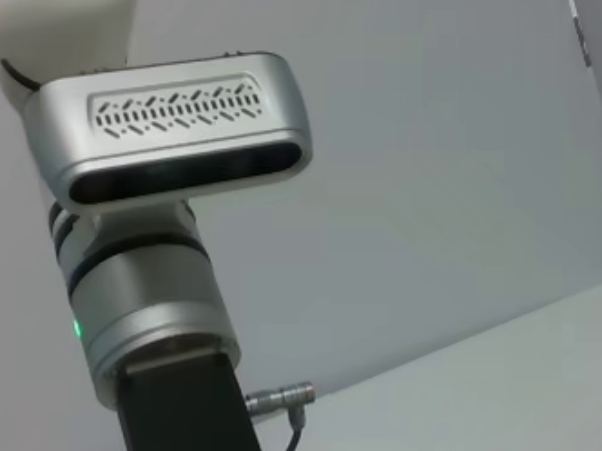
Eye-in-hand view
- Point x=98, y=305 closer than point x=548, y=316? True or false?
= True.
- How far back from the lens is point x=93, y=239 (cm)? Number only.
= 44.8
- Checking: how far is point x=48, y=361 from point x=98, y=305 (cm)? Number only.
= 42.5
